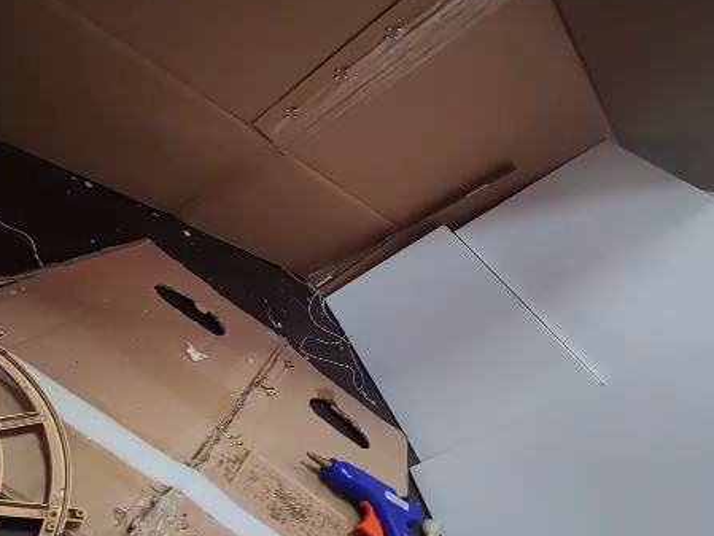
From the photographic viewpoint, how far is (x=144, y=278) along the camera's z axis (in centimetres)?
44.7

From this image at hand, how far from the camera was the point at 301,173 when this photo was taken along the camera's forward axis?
0.588 m

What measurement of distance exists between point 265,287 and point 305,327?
0.087 meters

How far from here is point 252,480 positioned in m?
0.331

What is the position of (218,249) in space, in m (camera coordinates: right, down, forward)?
(-0.177, -0.029, 0.641)

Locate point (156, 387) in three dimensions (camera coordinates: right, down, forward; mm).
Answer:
(-145, 114, 341)

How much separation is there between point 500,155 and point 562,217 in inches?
4.91

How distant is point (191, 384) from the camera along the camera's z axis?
1.211 feet

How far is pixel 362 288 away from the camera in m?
0.756

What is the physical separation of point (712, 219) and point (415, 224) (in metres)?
0.314

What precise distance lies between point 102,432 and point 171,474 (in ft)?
0.182

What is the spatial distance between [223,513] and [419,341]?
401mm

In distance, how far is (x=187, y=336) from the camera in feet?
1.370

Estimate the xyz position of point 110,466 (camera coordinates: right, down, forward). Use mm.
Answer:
(-141, 150, 259)

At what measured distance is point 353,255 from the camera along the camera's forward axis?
74.2cm

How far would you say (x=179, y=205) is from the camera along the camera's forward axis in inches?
24.14

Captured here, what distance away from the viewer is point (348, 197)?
64.6 cm

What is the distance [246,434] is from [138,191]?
0.397m
